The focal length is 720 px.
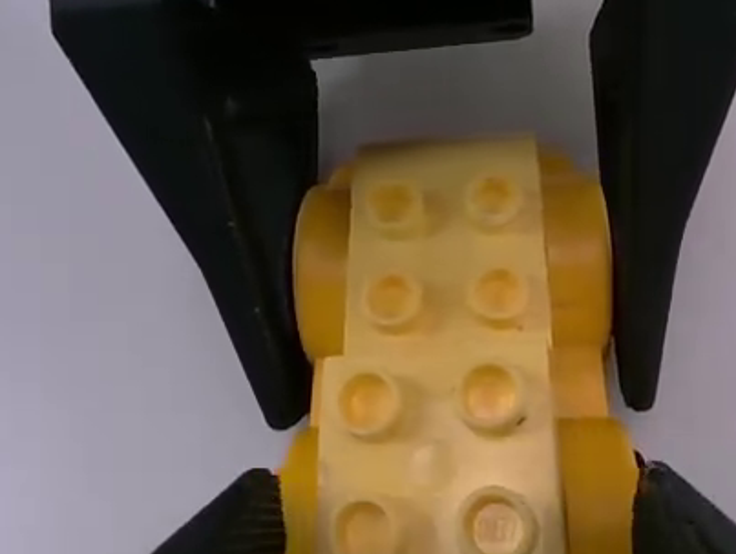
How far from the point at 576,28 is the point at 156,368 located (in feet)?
0.424

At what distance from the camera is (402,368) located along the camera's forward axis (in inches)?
4.06

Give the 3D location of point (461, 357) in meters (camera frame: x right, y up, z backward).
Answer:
(0.013, -0.011, -0.103)

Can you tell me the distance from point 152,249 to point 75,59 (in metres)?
0.070

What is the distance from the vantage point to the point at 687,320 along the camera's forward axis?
0.141 m

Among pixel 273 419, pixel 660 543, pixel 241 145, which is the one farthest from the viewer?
pixel 273 419

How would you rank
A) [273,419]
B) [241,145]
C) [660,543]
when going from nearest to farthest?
[660,543] < [241,145] < [273,419]

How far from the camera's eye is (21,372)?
0.540 ft

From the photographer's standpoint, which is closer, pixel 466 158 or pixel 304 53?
pixel 466 158

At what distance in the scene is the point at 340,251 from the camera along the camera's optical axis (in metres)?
0.117

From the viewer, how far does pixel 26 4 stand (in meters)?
0.215

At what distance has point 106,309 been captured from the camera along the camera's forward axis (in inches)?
6.58

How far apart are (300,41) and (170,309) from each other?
0.065m

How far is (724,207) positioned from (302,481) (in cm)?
10.8

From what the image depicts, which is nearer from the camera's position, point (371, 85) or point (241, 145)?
point (241, 145)

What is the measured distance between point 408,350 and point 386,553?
0.092 feet

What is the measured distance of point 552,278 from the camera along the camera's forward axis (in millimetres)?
109

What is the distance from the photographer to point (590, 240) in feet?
0.354

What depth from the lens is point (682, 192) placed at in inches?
3.95

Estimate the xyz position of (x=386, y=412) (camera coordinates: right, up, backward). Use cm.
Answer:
(0.3, -1.9, -10.1)

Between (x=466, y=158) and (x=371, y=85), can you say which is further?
(x=371, y=85)

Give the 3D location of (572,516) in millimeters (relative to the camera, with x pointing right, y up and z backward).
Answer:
(28, -32, -95)
